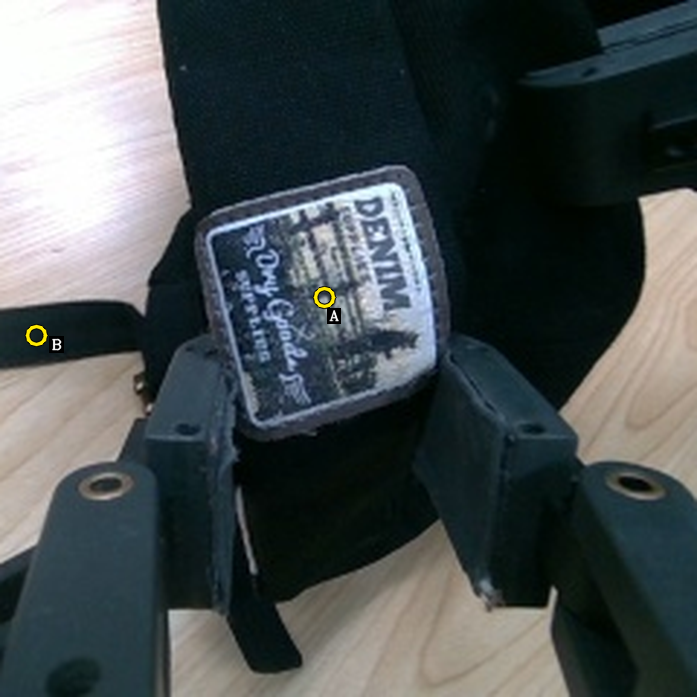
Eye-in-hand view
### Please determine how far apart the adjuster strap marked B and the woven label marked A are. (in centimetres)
13.8 cm

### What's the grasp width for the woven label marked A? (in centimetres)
2.9 cm

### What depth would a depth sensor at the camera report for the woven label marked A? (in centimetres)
7.6 cm

